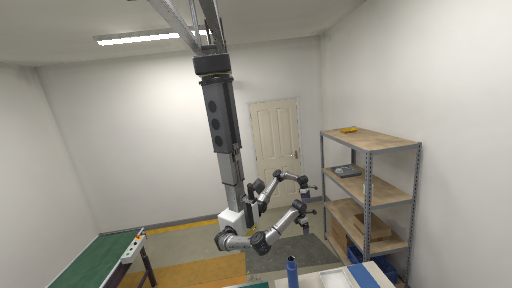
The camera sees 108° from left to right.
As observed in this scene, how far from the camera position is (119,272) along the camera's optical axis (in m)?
1.793

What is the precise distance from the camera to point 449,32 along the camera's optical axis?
123.1 cm

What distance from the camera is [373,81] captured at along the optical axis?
1967mm

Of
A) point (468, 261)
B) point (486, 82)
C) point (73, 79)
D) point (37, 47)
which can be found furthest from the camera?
point (73, 79)

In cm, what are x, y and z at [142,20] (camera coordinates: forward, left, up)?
(170.4, 102.4, 111.4)

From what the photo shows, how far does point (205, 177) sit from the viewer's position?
3.319 m

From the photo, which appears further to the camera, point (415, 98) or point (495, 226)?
point (415, 98)

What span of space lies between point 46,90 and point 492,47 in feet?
15.390

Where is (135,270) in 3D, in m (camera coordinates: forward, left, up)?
(2.617, 1.669, -1.752)

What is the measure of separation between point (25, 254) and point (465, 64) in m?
4.579

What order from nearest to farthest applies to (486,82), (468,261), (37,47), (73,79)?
(486,82) < (468,261) < (37,47) < (73,79)

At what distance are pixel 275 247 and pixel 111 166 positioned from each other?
2909 millimetres

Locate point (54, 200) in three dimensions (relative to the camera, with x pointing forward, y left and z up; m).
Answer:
(2.686, 2.865, -0.803)

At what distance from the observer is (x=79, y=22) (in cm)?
159.3

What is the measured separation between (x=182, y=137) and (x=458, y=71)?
3170 millimetres

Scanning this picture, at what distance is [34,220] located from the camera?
7.893 feet

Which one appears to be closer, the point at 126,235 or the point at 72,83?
the point at 126,235

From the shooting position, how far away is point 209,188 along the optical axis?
11.078 feet

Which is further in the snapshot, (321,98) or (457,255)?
(321,98)

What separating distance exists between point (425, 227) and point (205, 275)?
243.0 cm

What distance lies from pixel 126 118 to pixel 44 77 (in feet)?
3.871

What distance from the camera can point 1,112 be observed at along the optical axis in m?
2.233

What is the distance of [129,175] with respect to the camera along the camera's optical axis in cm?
317.7
